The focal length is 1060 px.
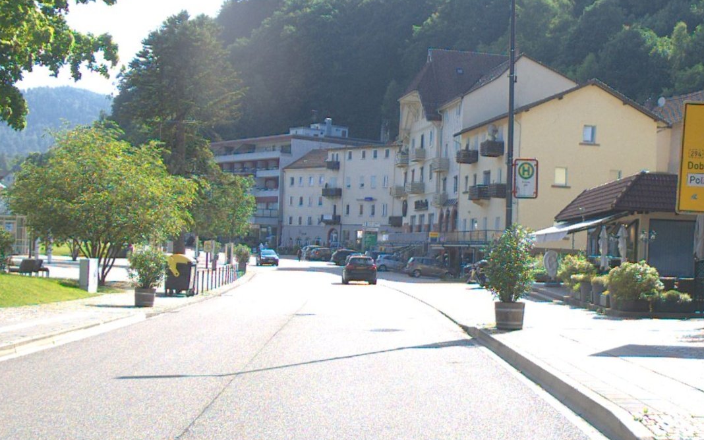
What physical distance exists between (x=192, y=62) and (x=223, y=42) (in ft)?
11.1

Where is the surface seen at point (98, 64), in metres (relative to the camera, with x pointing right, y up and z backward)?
(-8.47, 4.95, -36.44)

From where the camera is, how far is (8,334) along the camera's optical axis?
17.8m

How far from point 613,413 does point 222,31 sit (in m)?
69.1

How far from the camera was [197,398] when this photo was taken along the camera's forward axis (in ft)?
37.3

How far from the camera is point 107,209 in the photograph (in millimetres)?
40618

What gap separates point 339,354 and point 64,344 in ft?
16.9

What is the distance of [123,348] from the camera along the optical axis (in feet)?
58.9

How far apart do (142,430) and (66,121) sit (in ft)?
121

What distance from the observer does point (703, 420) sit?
29.5 ft

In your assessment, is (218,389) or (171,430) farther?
(218,389)

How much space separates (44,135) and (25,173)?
1.66m

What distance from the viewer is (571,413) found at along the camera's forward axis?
10.4m

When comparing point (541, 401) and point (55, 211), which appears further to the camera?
point (55, 211)

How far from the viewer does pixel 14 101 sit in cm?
3569

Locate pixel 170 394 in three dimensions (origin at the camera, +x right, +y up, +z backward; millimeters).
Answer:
(-2003, -1847, -11847)

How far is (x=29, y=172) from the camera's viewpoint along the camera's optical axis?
137 feet

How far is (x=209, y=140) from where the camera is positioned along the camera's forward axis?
75005 mm

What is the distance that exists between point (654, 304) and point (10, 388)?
64.4 ft

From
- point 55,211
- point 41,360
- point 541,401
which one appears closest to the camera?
point 541,401

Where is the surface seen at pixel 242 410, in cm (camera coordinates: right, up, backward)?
(-110, -183, -1079)

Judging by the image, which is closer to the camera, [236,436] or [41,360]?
[236,436]

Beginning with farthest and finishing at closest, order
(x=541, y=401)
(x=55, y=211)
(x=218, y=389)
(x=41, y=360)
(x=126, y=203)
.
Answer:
1. (x=55, y=211)
2. (x=126, y=203)
3. (x=41, y=360)
4. (x=218, y=389)
5. (x=541, y=401)
